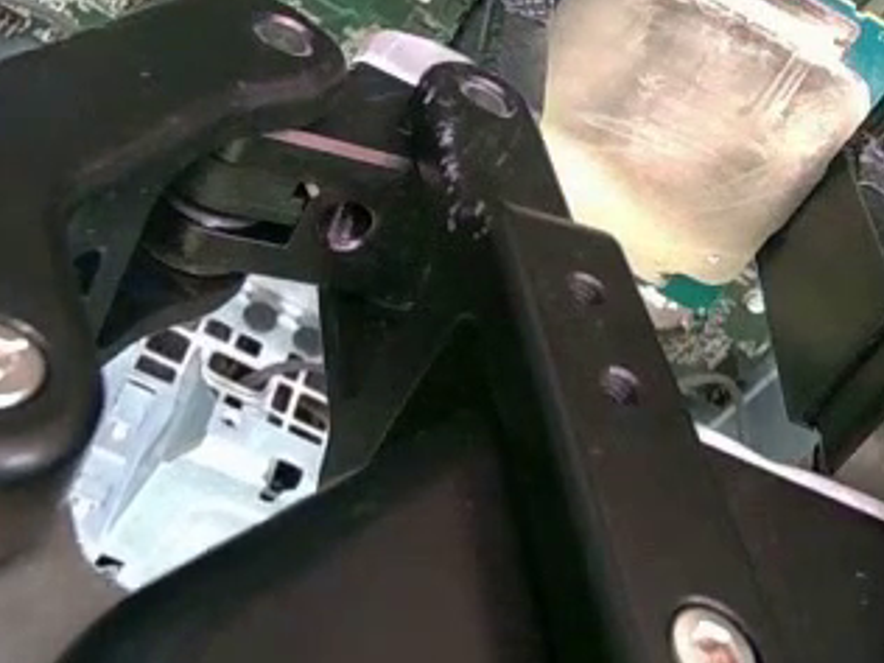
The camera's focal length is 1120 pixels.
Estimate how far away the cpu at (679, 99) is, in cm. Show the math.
Physical span: about 4.1 cm
Edges: (551, 23), (815, 181)
Apparent span = sqrt((815 - 551)^2 + (181 - 23)^2) = 308 px
Distance from the camera = focal length * physical span / apparent span = 1120 * 4.1 / 308 = 14.9 cm
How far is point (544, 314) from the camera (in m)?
0.081
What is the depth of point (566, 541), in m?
0.067
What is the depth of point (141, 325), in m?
0.095
